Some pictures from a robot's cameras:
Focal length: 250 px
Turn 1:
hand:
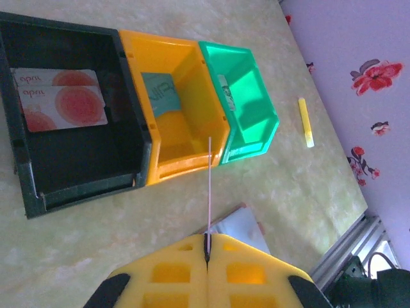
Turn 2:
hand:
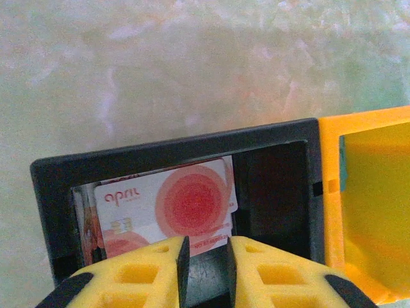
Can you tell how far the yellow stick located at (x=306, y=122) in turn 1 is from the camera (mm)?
About 622 mm

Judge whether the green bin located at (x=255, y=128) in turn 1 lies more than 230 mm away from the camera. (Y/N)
Y

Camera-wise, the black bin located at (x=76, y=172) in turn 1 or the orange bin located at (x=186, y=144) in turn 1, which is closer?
The black bin

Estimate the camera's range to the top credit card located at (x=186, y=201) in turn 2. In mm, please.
About 168 mm

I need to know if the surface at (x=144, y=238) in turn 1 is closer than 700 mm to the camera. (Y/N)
Y

